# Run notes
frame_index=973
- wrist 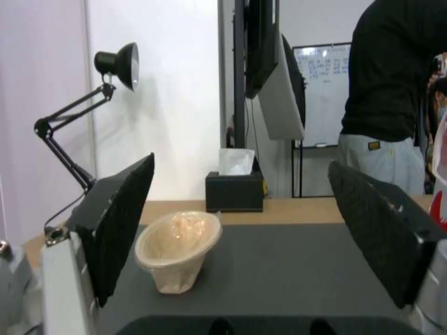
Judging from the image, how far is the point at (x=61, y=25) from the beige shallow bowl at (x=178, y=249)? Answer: About 0.882 meters.
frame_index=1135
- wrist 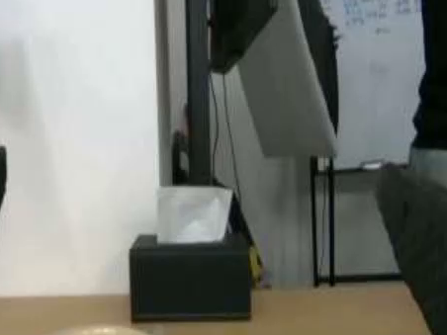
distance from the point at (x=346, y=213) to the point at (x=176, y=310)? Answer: About 2.371 meters.
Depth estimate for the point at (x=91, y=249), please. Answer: About 0.920 meters.
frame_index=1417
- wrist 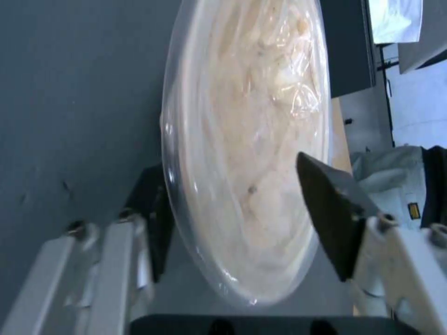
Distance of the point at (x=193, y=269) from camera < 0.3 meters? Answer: Yes.
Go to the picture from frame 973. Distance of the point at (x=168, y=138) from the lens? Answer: About 0.930 meters.
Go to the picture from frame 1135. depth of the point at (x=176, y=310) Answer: About 0.784 meters.
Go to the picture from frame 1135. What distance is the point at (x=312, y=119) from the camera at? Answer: About 1.937 meters.
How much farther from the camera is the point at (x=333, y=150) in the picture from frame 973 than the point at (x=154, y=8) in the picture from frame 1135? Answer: 1.923 meters.
